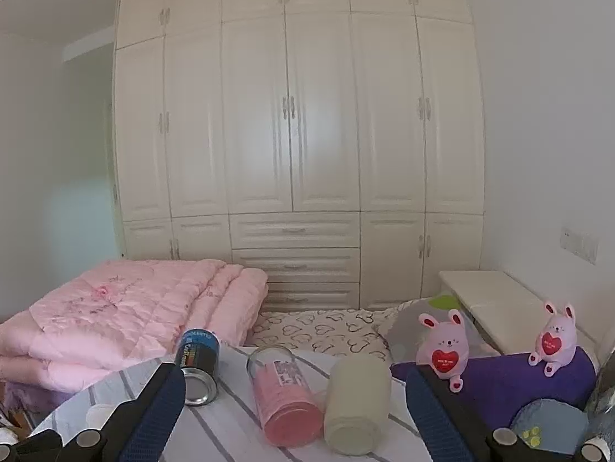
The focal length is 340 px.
[request] Moving a pointer leftward across the image, is the can at (196,354) reached after the pink-filled jar at (289,414)?
[reply] yes
[request] After rotating the photo 90 degrees counterclockwise, is the pink-filled jar at (289,414) lower or higher than the can at (196,354)?
[reply] higher
